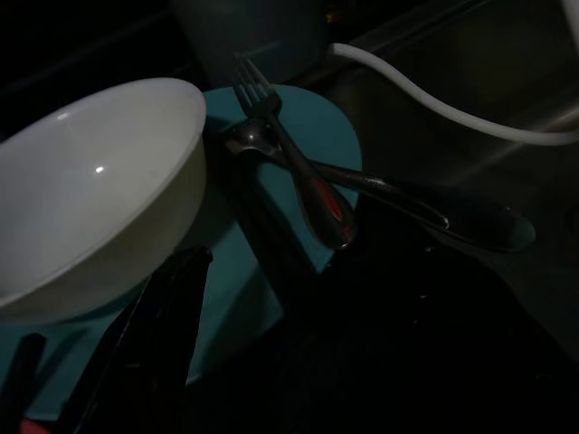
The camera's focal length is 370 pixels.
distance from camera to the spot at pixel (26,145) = 21.3 cm
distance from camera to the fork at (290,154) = 17.4 cm
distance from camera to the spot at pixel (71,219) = 21.3 cm
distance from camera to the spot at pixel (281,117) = 22.0 cm
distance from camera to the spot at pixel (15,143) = 21.1 cm
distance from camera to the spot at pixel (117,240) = 12.0 cm
